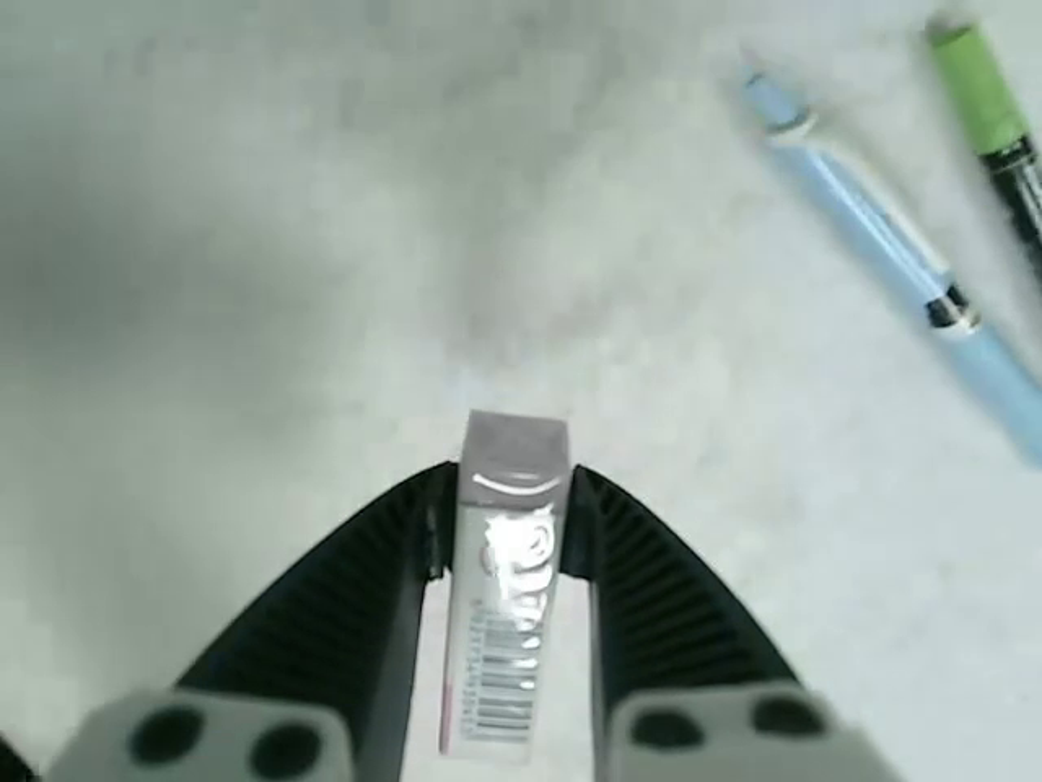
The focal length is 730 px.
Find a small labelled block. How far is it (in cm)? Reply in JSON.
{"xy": [503, 605], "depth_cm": 13.0}
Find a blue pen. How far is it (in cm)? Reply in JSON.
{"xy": [881, 243], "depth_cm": 16.5}
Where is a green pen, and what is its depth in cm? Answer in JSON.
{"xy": [984, 90], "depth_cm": 15.0}
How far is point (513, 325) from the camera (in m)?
0.176
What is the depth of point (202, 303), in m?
0.176
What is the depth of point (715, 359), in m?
0.179
